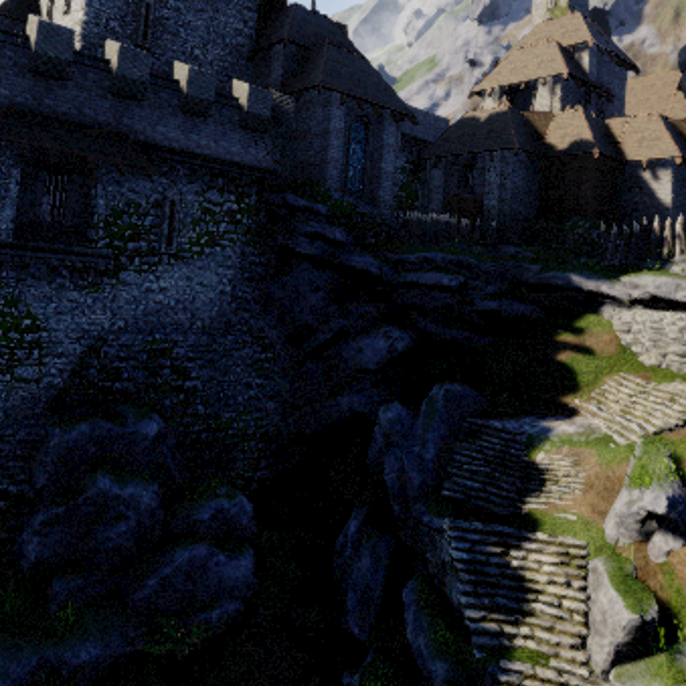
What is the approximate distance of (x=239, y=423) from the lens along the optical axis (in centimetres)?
2800

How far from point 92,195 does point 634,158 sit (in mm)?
29885

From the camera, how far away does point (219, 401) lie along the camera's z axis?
27481 mm

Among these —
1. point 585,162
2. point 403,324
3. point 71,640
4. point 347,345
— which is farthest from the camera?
point 585,162

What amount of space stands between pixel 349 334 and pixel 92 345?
11.5 metres

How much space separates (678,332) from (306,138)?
1813 cm

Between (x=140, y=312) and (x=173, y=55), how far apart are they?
14186mm

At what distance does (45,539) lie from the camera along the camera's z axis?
20.6m

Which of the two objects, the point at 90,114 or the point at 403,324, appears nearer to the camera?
the point at 90,114

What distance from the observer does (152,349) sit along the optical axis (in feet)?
82.7

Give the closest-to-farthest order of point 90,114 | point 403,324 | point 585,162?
point 90,114
point 403,324
point 585,162

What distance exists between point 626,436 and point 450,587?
28.1 feet

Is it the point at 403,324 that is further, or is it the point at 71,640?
the point at 403,324

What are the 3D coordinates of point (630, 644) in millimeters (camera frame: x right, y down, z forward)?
(6697, 6897, 17901)

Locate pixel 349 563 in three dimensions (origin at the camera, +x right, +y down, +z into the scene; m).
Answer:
(0.04, 7.52, 25.01)

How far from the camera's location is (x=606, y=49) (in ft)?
142

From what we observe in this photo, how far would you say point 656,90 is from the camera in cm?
5882

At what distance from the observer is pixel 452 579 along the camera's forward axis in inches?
814

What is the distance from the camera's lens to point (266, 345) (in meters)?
28.9

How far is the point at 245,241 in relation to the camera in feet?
91.9

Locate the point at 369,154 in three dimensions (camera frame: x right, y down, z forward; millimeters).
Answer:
(1309, -9839, 32604)

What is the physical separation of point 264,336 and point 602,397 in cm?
1401

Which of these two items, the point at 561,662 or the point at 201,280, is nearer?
the point at 561,662
